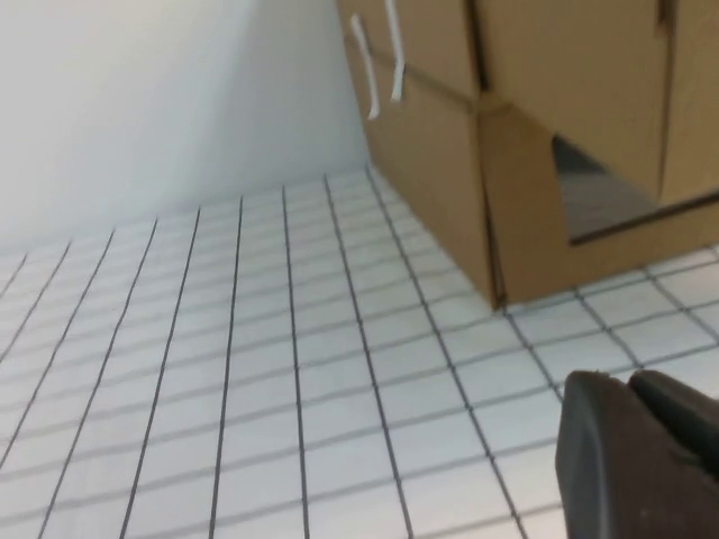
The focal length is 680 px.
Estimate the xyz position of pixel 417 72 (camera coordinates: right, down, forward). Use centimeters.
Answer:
(3.9, -14.3, 47.9)

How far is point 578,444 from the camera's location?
107 millimetres

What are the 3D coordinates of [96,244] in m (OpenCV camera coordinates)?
(-0.301, -0.036, 0.778)

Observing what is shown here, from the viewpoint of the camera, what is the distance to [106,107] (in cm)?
74.2

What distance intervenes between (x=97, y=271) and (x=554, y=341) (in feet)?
1.596

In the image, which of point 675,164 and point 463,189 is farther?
point 463,189

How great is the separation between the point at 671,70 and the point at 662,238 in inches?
10.13

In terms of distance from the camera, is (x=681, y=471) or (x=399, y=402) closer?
(x=681, y=471)

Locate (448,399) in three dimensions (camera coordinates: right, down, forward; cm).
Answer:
(5.0, 7.1, 39.4)

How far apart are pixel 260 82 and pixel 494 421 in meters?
0.503

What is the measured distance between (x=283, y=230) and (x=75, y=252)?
0.857 feet

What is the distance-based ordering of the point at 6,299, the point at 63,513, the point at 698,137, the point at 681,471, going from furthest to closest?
1. the point at 6,299
2. the point at 63,513
3. the point at 698,137
4. the point at 681,471

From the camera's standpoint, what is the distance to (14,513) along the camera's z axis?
401mm

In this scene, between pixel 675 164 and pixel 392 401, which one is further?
pixel 392 401

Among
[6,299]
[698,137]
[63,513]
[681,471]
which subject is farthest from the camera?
[6,299]

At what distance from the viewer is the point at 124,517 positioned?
1.231 feet

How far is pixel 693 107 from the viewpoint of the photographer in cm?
23.1

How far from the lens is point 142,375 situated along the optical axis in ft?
1.645

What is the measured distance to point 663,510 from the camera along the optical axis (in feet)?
0.255

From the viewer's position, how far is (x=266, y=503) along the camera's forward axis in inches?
14.07

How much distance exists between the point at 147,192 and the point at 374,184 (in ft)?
0.884

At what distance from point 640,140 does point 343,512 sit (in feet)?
0.717

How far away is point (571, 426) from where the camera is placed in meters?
0.112
